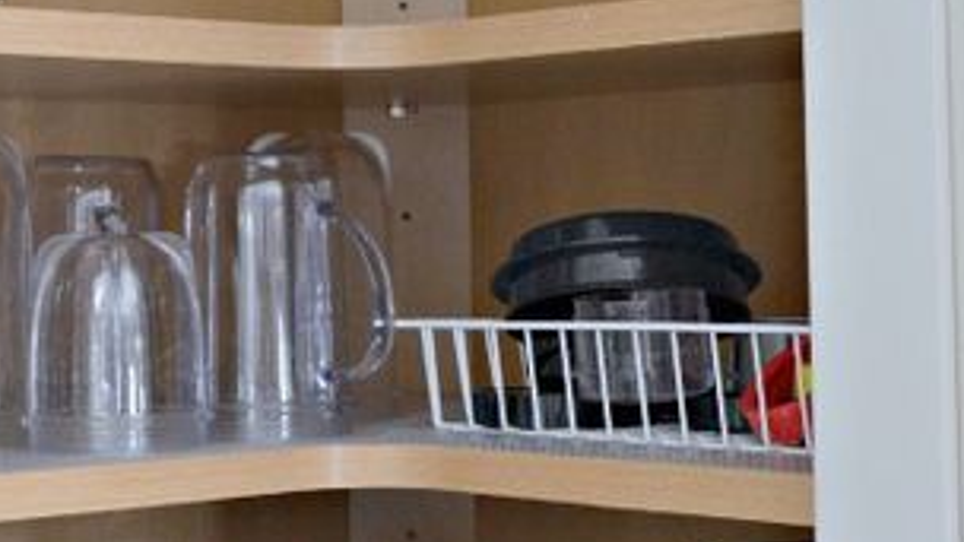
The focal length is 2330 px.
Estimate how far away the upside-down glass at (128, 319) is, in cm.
140.5
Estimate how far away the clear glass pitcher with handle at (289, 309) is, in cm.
148.9
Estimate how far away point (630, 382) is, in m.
1.324
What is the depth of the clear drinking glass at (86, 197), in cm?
147.1
